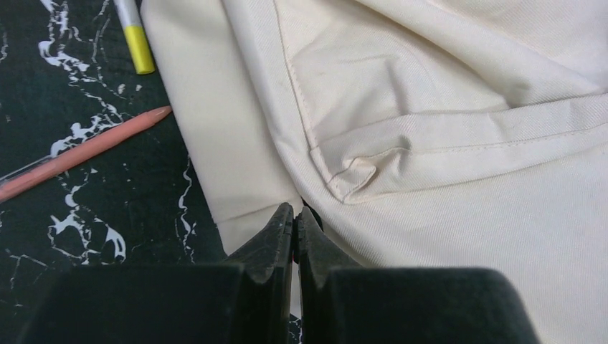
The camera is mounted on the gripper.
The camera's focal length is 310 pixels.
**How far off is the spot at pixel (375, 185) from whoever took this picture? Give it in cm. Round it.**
18cm

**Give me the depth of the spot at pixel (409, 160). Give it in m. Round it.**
0.17m

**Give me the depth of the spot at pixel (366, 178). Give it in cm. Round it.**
18cm

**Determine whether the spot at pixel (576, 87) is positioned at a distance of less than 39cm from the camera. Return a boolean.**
true

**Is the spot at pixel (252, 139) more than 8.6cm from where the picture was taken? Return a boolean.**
true

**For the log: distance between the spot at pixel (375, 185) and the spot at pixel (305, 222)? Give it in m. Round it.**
0.08m

